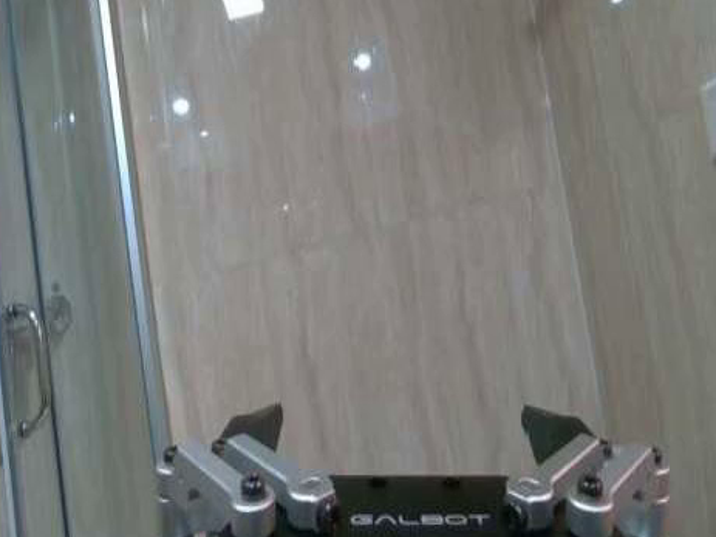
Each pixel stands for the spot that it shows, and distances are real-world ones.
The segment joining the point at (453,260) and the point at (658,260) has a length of 0.482m.
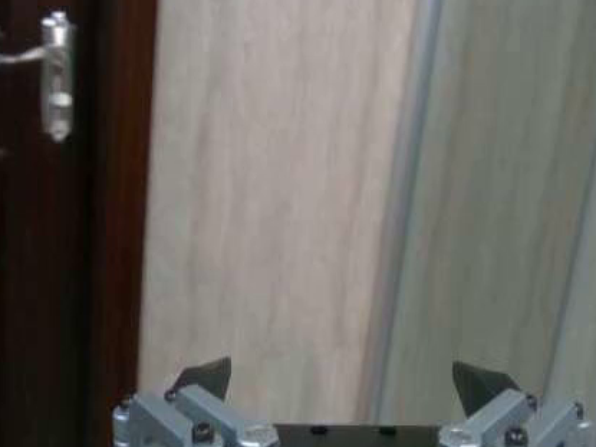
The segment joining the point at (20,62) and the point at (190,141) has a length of 0.262m.
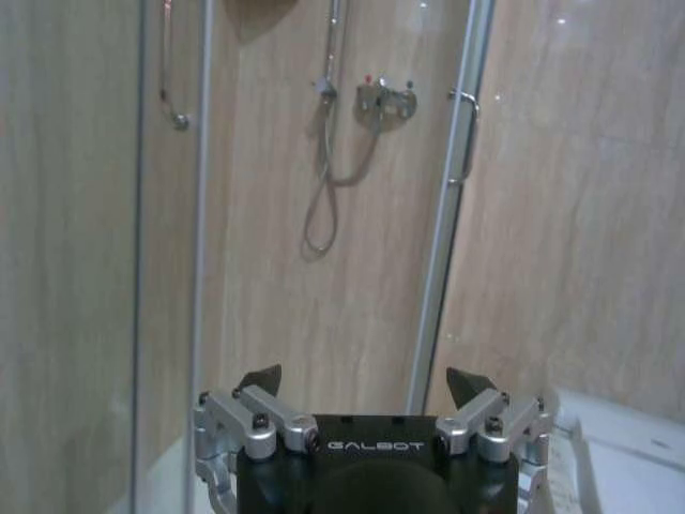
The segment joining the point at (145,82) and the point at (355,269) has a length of 0.790m.
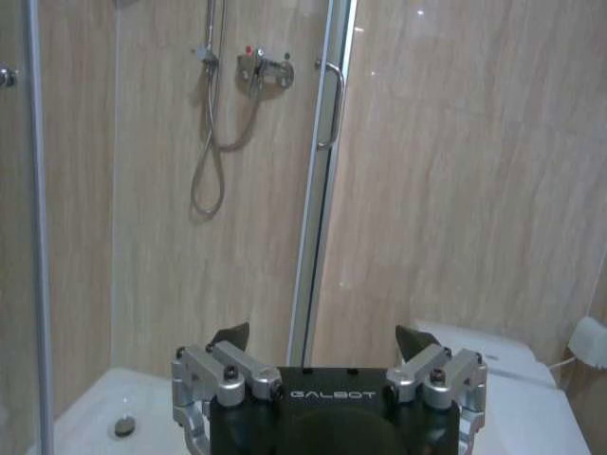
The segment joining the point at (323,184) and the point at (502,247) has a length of 0.834m.
